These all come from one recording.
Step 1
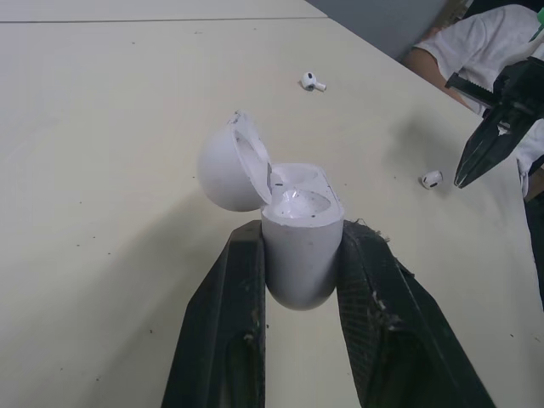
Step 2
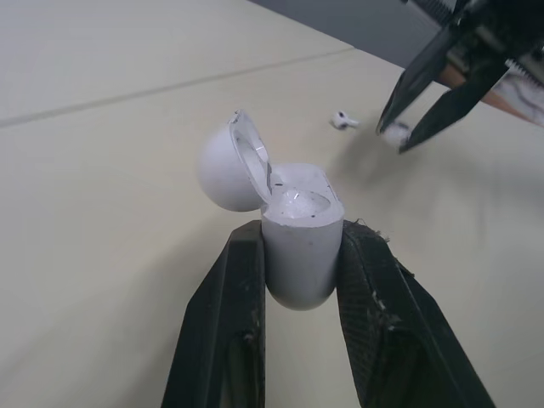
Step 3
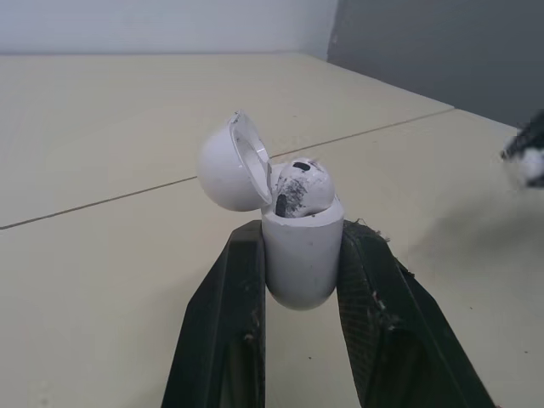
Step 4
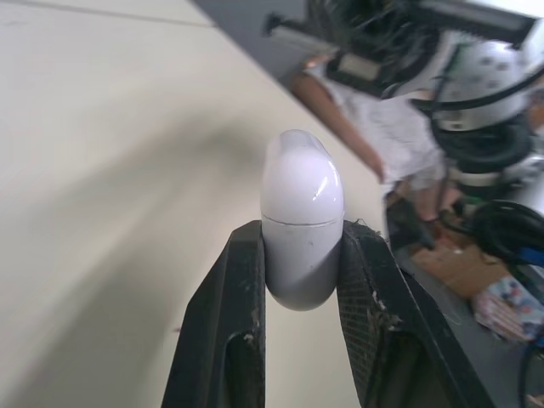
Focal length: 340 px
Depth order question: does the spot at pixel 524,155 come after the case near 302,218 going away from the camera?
Yep.
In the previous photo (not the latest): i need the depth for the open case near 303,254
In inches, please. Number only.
3
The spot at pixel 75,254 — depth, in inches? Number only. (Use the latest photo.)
6
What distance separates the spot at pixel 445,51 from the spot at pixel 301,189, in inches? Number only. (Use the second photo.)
5
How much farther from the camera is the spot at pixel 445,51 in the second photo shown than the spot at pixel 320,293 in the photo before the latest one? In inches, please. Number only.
3
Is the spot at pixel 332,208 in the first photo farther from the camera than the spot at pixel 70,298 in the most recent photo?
Nope.
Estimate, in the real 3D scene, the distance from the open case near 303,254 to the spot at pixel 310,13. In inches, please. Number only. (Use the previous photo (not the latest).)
35
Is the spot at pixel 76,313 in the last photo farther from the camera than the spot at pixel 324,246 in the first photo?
Yep.
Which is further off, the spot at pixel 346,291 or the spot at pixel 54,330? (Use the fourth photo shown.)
spot at pixel 54,330
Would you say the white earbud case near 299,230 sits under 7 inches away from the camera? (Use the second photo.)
Yep.
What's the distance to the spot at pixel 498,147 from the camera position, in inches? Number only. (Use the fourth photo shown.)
10
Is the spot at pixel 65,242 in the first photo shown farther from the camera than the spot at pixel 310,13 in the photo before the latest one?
Nope.
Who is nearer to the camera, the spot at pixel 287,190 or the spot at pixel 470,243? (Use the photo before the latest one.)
spot at pixel 287,190
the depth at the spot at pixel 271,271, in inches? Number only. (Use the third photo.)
3
